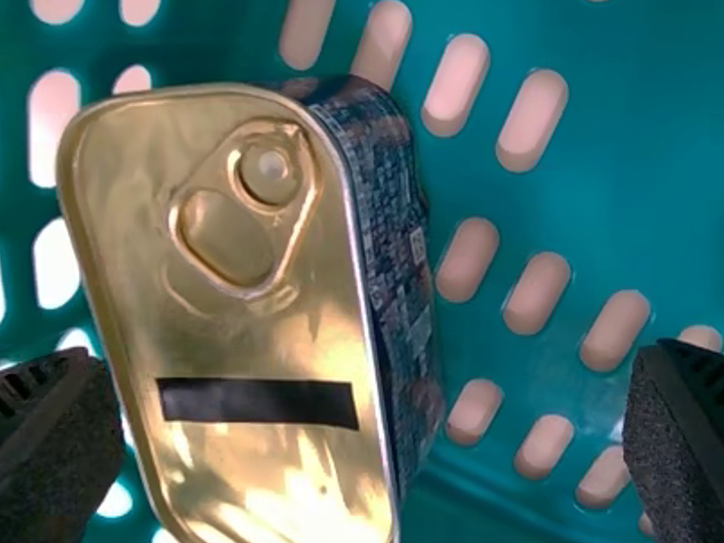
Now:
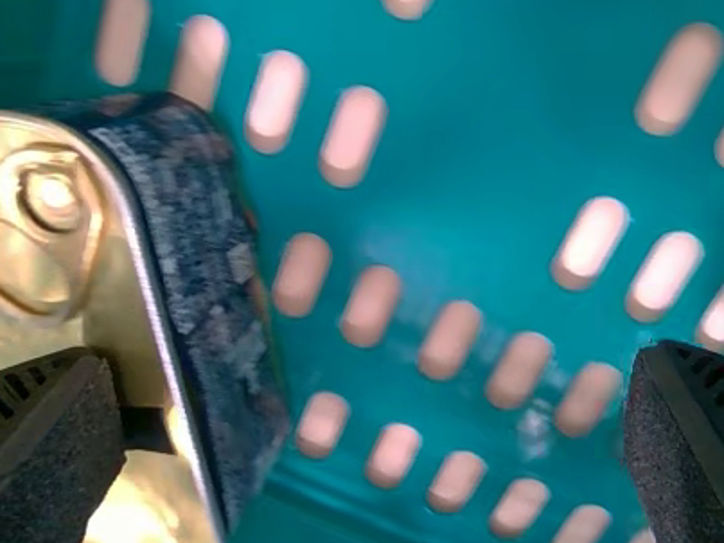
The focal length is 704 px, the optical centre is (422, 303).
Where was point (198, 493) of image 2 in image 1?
[382, 469]
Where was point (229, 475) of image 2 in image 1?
[403, 455]
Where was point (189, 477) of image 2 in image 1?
[374, 453]
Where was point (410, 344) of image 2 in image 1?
[573, 333]
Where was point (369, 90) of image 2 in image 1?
[553, 74]
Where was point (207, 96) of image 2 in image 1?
[386, 79]
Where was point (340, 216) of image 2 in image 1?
[512, 201]
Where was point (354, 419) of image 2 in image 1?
[506, 408]
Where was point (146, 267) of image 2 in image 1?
[355, 240]
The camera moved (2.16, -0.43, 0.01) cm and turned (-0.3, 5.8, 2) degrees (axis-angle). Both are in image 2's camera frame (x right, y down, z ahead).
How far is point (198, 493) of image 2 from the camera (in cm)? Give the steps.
Same point in image 1: (382, 469)
Lens distortion: small
Corrected for the turn = (382, 469) rotated by (0.3, -5.8, -2) degrees = (316, 469)
Disparity in x = 316 − 198 = 118 px
Pixels from centre = 316 − 422 = -106 px
Depth = (focal length × move right − pixels from centre × move ahead) / disparity = (704 × 2.16 − (-106) × 0.01) / 118 = (1520.64 − (-1.06)) / 118 = 1521.7 / 118 = 12.9 cm
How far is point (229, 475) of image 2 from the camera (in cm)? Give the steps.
Same point in image 1: (403, 455)
Lens distortion: small
Corrected for the turn = (403, 455) rotated by (0.3, -5.8, -2) degrees = (337, 454)
Disparity in x = 337 − 229 = 108 px
Pixels from centre = 337 − 422 = -85 px
Depth = (focal length × move right − pixels from centre × move ahead) / disparity = (704 × 2.16 − (-85) × 0.01) / 108 = (1520.64 − (-0.85)) / 108 = 1521.49 / 108 = 14.1 cm
